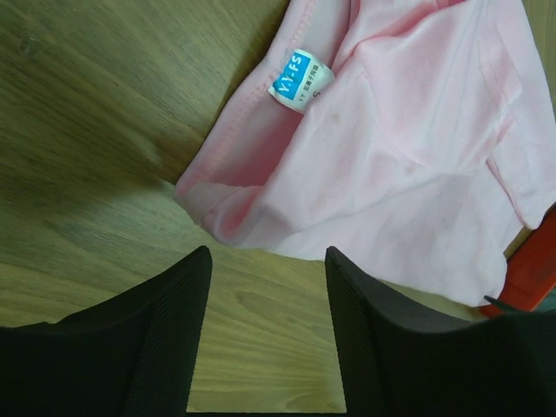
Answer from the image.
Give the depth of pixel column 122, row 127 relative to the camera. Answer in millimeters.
136 millimeters
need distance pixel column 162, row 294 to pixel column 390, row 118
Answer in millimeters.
165 millimeters
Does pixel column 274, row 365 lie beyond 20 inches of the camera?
no
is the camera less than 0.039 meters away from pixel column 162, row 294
no
